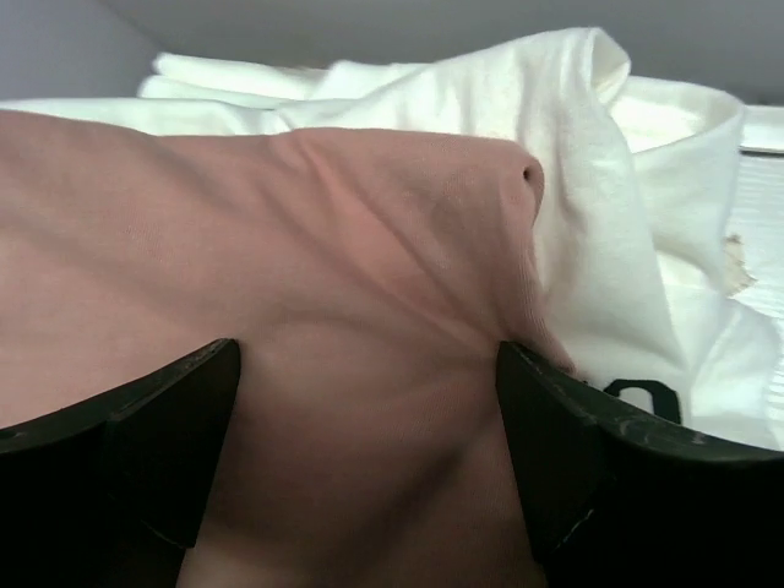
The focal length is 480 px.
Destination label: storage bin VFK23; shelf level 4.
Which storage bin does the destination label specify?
VFK23
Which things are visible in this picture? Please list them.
Pink fabric, white fabric, black gripper fingers
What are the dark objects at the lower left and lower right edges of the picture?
Black gripper fingers
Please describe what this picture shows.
Two black gripper fingers are positioned over a dusty pink piece of fabric, with crumpled white fabric lying behind it and to its right.
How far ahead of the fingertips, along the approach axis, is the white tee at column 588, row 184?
1 inch
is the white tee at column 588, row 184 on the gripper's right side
yes
